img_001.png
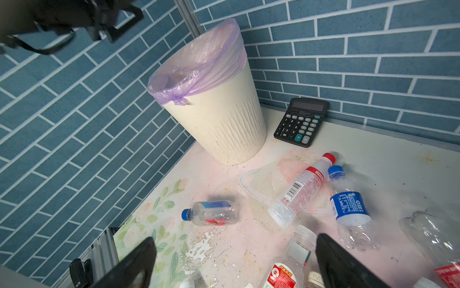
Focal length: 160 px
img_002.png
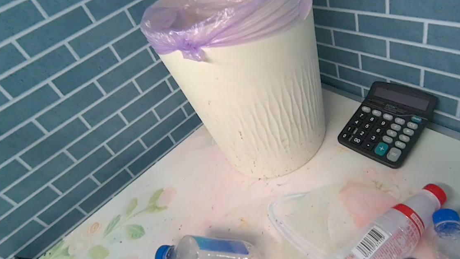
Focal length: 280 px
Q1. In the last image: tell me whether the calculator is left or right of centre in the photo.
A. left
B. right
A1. B. right

